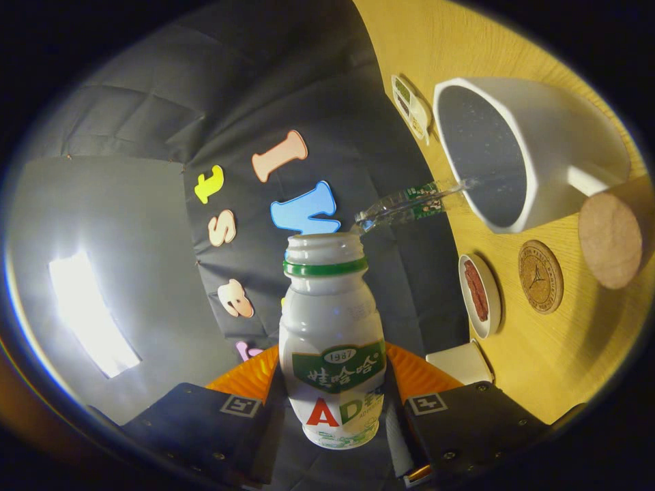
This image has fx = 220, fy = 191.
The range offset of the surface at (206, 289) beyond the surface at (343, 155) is 0.410 m.
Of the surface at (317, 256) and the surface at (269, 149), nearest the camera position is the surface at (317, 256).
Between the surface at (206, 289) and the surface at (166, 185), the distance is 0.810 m.
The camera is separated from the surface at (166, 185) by 1.112 m.
